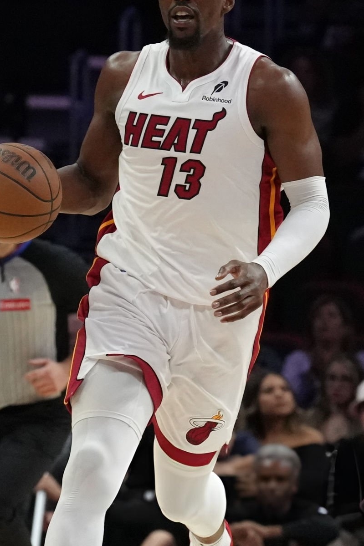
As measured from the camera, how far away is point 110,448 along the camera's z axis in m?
8.27

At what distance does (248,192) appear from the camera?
912cm

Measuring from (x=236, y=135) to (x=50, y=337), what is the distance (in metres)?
4.55

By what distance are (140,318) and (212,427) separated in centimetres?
61

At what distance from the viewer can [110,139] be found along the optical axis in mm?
9734

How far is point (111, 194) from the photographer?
992cm

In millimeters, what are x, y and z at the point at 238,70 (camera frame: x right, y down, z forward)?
(173, -614, 9256)

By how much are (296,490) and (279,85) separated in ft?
25.9

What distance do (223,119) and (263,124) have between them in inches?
5.3

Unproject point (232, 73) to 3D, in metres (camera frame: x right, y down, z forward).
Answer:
(0.15, -0.60, 9.25)

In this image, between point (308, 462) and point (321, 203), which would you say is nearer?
point (321, 203)

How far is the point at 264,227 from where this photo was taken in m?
9.26

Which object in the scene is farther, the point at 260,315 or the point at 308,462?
the point at 308,462

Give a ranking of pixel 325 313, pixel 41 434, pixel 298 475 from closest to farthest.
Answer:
1. pixel 41 434
2. pixel 298 475
3. pixel 325 313

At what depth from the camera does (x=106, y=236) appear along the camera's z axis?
9346mm

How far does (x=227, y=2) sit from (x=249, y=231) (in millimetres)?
779

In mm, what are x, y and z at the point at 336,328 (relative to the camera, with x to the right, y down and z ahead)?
(1018, 365, 20034)

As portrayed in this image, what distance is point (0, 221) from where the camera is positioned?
29.3ft

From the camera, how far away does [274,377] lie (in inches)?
685

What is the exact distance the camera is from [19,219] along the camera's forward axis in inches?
350

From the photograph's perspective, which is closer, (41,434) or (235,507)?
(41,434)

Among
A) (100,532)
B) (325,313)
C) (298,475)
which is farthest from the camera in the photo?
(325,313)

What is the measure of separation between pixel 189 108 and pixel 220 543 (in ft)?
6.93
